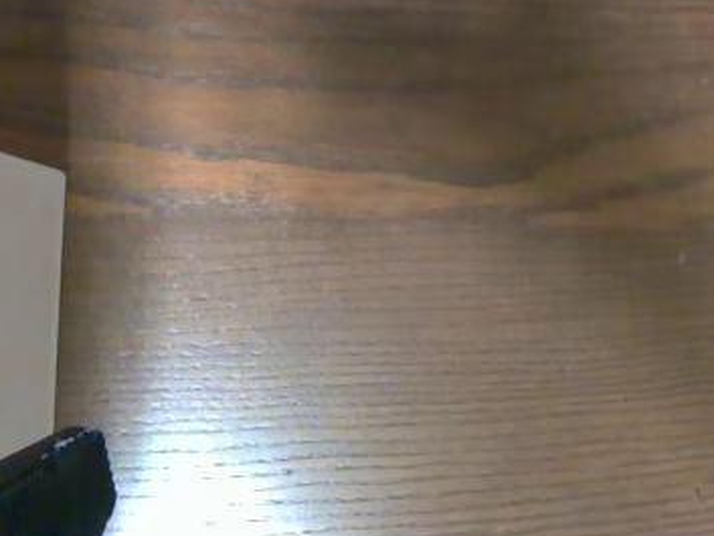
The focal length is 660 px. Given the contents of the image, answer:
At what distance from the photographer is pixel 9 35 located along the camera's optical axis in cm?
22.8

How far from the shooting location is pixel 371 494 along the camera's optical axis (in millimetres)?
246

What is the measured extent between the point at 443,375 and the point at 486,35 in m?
0.13

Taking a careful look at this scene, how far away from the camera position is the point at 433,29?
24.2cm

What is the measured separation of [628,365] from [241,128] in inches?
6.83

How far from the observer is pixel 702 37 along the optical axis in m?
0.25

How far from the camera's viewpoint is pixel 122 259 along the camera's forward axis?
234 mm

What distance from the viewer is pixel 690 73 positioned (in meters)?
0.25

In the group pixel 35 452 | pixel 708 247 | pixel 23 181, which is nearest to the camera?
pixel 35 452

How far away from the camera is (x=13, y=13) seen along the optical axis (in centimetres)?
22.8

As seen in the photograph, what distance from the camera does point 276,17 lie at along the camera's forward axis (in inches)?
9.30

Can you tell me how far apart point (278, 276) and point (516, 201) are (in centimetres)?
9.4

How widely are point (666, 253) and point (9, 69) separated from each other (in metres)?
0.25

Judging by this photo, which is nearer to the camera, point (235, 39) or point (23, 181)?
point (23, 181)

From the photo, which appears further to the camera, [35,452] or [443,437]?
[443,437]

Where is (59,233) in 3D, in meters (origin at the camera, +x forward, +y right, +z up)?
(0.227, -0.099, 0.012)

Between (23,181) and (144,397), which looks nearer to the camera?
(23,181)

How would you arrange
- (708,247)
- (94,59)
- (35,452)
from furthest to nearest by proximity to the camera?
1. (708,247)
2. (94,59)
3. (35,452)

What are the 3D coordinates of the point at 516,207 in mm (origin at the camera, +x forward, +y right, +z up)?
(247, 62, 23)

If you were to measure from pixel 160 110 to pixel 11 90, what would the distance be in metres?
0.05

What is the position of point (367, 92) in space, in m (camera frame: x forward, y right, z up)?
(0.240, 0.004, 0.065)

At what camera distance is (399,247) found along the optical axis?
24.3cm

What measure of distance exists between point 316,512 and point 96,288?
112 mm
